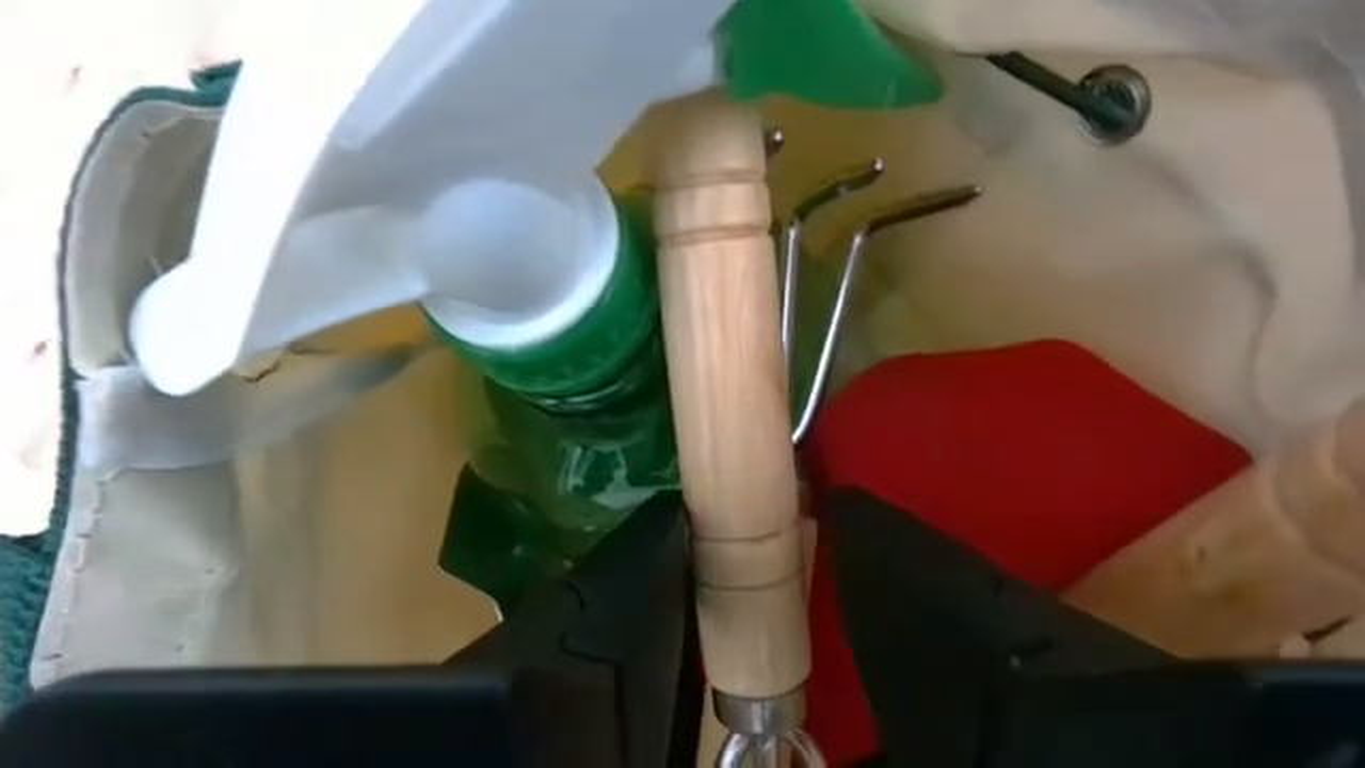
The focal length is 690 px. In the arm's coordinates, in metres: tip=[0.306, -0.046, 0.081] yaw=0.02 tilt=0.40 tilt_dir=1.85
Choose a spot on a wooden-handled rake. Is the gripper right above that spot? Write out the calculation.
Wooden-handled rake: pixel (726, 321)
Where the gripper would land: (752, 512)
Error right in the image ≈ -0.003 m
Error up in the image ≈ 0.028 m
Image right, in the arm's axes = (cos(yaw), sin(yaw)) = (cos(0.02), sin(0.02)) = (1.000, 0.020)
Image up, in the arm's axes = (-sin(yaw), cos(yaw)) = (-0.020, 1.000)
Move = error right * image right + error up * image up = -0.003 * (1.000, 0.020) + 0.028 * (-0.020, 1.000) = (-0.004, 0.028) m
Target = tip + move = (0.306, -0.046) + (-0.004, 0.028) = (0.302, -0.018) m
Distance to move = sqrt((-0.004)^2 + 0.028^2) = 0.028 m
Lined up (within 0.02 m)? 0.028 >= 0.02, so no
